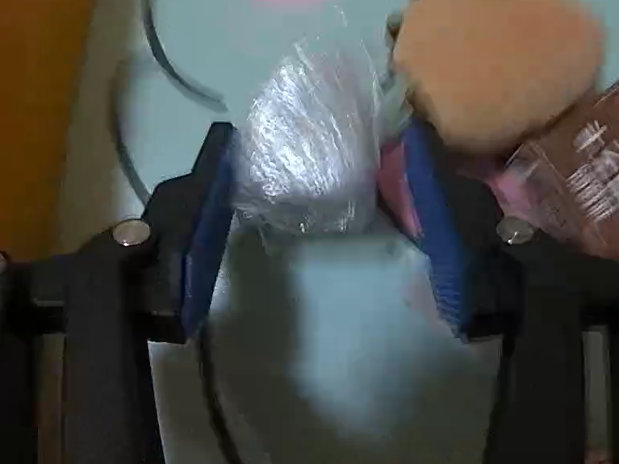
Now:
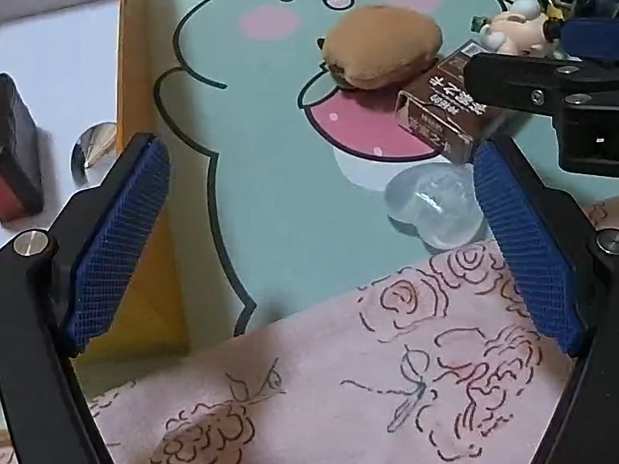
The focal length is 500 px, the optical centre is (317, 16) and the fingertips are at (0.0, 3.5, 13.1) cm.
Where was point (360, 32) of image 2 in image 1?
[464, 38]
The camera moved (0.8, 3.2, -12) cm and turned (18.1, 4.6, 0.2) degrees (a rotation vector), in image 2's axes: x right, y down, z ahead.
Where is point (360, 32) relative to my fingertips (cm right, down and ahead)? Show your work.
In image 1: (464, 38)
Lens distortion: small
Without the rotation = (464, 38) rotated by (-18.1, -4.6, -0.2) degrees = (430, 201)
Disparity in y = 201 - 32 = 169 px
Pixels from centre = 201 - 16 = 185 px
Depth = (focal length × move down - pixels from centre × move ahead) / disparity = (500 × 3.2 - 185 × (-12)) / 169 = (1600 - (-2220)) / 169 = 3820 / 169 = 22.6 cm
Right of the camera = (x - centre x) × depth / focal length = (360 - 317) × 22.6 / 500 = 1.9 cm
Down from the camera = (y - centre y) × depth / focal length = (32 - 16) × 22.6 / 500 = 0.7 cm
From the fingertips = (right, down, depth) - fingertips = (1.9, 0.7, 22.6) - (0.0, 3.5, 13.1) = (1.9, -2.8, 9.5) cm
Between the fingers? no
